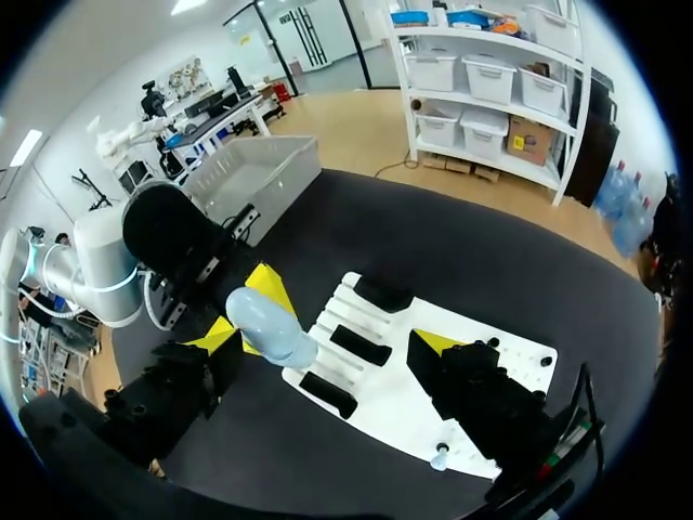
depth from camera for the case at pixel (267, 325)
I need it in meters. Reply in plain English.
The depth of the case at pixel (267, 325) is 0.109 meters.

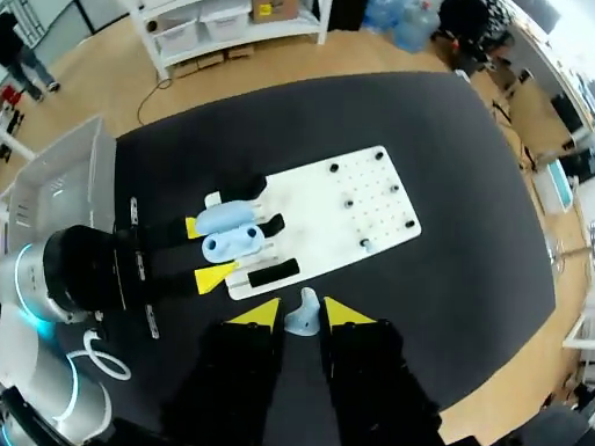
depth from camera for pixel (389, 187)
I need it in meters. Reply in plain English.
The depth of pixel (389, 187) is 0.360 meters.

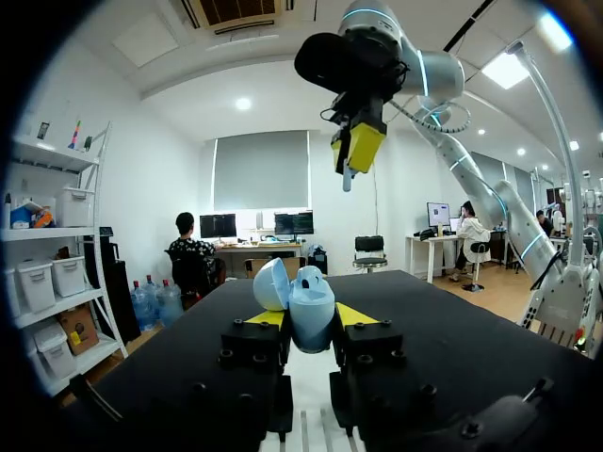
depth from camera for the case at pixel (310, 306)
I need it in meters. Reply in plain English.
The depth of the case at pixel (310, 306) is 0.097 meters.

